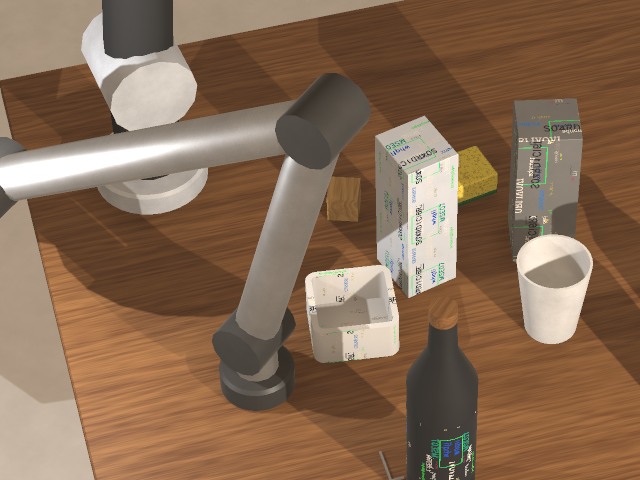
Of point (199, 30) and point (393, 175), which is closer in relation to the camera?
point (393, 175)

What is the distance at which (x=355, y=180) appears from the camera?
2695 mm

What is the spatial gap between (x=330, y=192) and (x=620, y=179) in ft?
1.22

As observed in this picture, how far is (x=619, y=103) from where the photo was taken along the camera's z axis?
9.291ft

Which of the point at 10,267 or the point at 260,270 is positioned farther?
the point at 10,267

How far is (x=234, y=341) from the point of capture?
7.951 ft

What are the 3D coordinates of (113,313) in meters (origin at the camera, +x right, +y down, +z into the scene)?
(-0.249, 0.089, 2.607)

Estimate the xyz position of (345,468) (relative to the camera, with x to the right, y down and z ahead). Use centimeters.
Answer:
(2.9, 25.8, 243.6)

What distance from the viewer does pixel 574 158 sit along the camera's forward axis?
8.260ft

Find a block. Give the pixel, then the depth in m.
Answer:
(344, 199), 2.673 m

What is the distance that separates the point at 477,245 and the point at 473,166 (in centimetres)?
10.9

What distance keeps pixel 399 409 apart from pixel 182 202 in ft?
1.39

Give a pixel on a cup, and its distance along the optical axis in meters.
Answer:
(553, 286), 2.570 meters

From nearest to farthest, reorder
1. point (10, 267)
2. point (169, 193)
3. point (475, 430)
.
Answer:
point (475, 430) → point (169, 193) → point (10, 267)

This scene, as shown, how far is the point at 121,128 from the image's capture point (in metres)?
2.66

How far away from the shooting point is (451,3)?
298.0cm

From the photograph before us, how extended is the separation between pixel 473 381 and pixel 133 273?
1.835ft

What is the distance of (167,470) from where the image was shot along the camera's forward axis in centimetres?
244.2

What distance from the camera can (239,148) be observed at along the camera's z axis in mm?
2164
